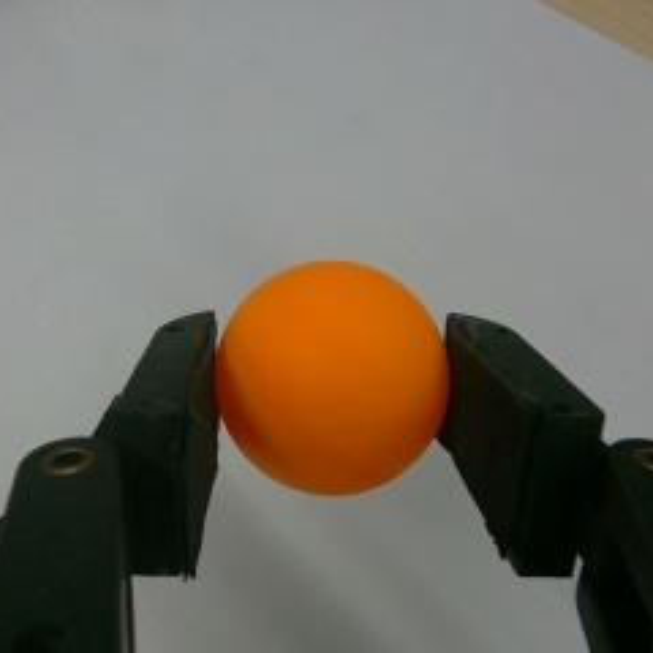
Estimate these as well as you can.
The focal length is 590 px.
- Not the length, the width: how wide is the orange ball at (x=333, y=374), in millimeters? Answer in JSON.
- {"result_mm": 35}
